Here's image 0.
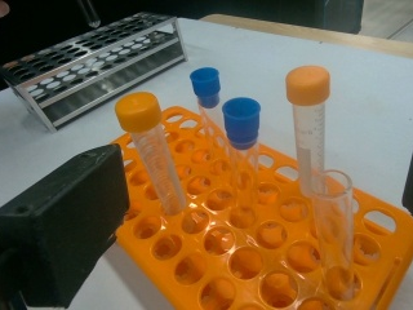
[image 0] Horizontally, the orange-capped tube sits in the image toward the left.
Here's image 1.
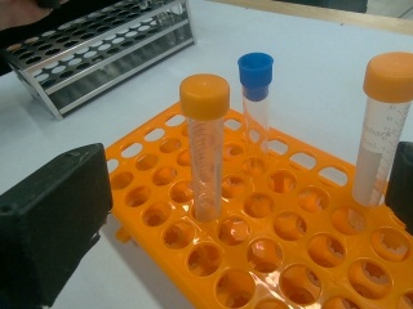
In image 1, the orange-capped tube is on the right.
